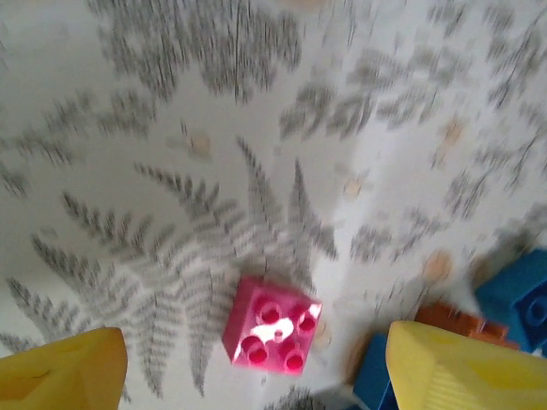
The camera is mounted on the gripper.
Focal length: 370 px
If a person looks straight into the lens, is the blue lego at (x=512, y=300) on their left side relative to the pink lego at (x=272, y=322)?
Yes.
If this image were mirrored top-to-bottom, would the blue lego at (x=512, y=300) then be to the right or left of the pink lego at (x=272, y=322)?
Right.
